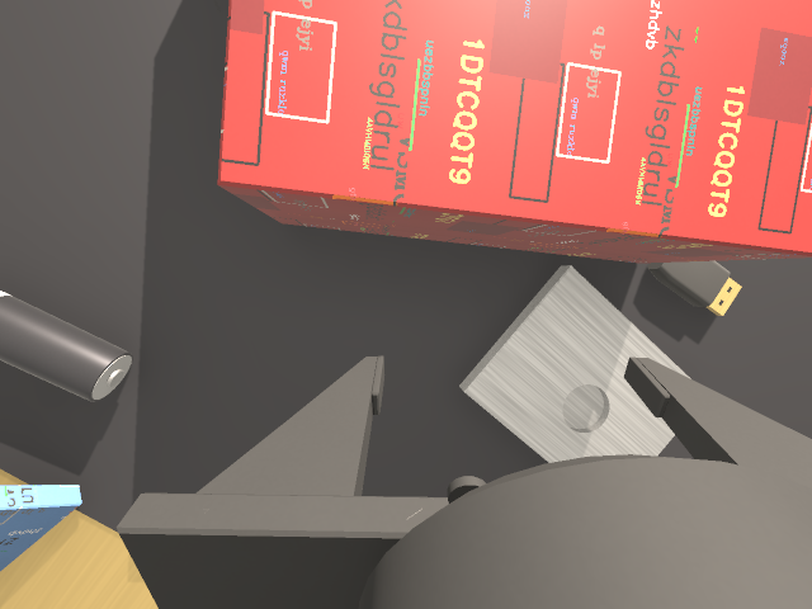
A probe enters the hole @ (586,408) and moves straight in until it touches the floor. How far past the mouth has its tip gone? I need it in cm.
0.4
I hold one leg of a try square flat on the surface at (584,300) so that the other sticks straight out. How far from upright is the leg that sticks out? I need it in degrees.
0
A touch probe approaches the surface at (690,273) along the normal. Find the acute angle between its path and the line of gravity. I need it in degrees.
0
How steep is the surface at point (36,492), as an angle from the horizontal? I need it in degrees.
90
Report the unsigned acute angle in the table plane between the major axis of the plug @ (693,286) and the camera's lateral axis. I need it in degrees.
33
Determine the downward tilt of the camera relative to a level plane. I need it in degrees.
82
